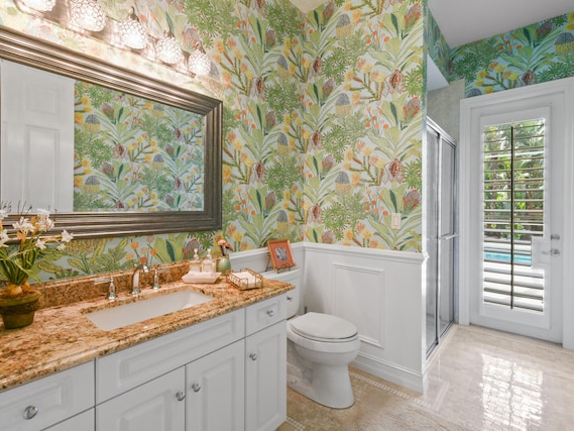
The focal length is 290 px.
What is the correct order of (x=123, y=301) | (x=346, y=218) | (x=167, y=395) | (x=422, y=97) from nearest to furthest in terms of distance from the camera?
1. (x=167, y=395)
2. (x=123, y=301)
3. (x=422, y=97)
4. (x=346, y=218)

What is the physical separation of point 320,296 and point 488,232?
1.94m

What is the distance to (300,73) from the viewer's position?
104 inches

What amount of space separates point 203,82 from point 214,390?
172 cm

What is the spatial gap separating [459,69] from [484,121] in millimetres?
670

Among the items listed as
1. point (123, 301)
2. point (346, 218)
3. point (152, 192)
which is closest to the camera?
point (123, 301)

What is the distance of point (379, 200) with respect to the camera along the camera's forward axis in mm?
2266

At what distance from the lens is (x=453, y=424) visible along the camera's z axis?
1.75m

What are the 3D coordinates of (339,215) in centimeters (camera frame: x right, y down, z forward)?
(44, 0, 248)

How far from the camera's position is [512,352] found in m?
2.63

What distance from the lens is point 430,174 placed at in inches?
97.2

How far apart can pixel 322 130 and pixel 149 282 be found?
1833 millimetres

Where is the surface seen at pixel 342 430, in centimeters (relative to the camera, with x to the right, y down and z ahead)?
(32, 125, 170)

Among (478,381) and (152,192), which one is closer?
(152,192)

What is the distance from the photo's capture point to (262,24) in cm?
226

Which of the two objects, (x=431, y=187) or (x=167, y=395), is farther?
(x=431, y=187)

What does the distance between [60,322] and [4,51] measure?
1.08 metres

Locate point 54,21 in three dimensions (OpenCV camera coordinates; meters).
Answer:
(-1.02, -0.85, 1.29)

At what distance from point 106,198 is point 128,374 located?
852 millimetres

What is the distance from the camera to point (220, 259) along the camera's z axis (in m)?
1.80

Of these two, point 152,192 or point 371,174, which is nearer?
point 152,192

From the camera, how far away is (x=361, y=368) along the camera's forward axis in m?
2.34

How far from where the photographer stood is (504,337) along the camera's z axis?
115 inches
